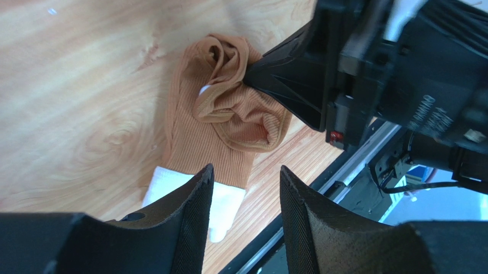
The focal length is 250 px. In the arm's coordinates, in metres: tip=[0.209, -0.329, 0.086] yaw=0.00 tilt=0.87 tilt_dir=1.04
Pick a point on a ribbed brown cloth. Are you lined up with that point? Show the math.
Ribbed brown cloth: at (227, 123)
Spot straight below the gripper: (206, 152)
Offset right in the image ≈ 0.019 m
Offset up in the image ≈ 0.023 m
Image right, in the arm's axes = (cos(yaw), sin(yaw)) = (cos(0.00), sin(0.00)) = (1.000, 0.000)
Image up, in the arm's axes = (-sin(yaw), cos(yaw)) = (0.000, 1.000)
Move = offset right × image right + offset up × image up = 0.019 × (1.000, 0.000) + 0.023 × (0.000, 1.000) = (0.019, 0.023) m
Goal = tip + move = (0.209, -0.329) + (0.019, 0.023) = (0.228, -0.306) m
Length of the move = √(0.019² + 0.023²) = 0.030 m
Lined up (within 0.02 m)? 0.030 ≥ 0.02, so no
